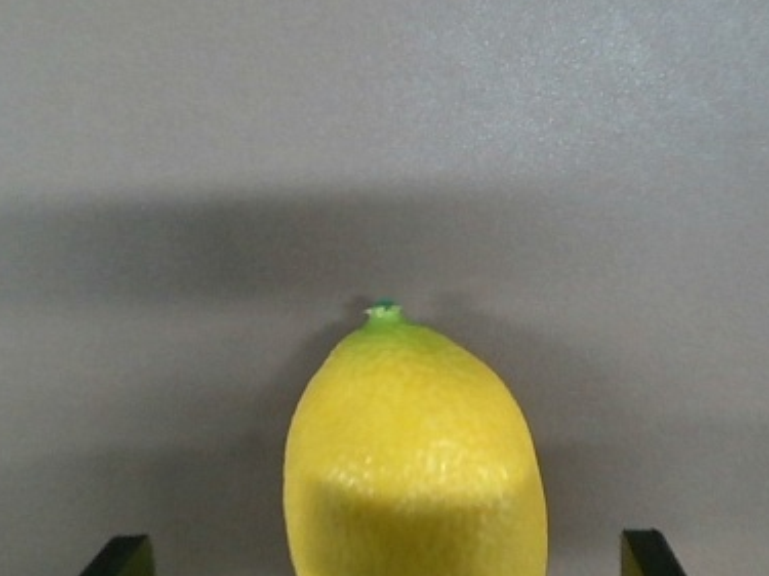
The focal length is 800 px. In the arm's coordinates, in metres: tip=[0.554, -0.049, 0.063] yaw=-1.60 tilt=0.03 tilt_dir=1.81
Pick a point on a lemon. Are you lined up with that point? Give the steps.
Lemon: at (411, 478)
Spot straight below the gripper: (390, 541)
Error right in the picture ≈ 0.005 m
Error up in the picture ≈ 0.012 m
Picture right, in the arm's axes = (cos(yaw), sin(yaw)) = (cos(-1.60), sin(-1.60)) = (-0.029, -1.000)
Picture up, in the arm's axes = (-sin(yaw), cos(yaw)) = (1.000, -0.029)
Move = error right · picture right + error up · picture up = 0.005 · (-0.029, -1.000) + 0.012 · (1.000, -0.029) = (0.012, -0.005) m
Goal = tip + move = (0.554, -0.049) + (0.012, -0.005) = (0.566, -0.054) m
Distance to move = √(0.012² + (-0.005)²) = 0.013 m
Lined up (within 0.02 m)? 0.013 < 0.02, so yes
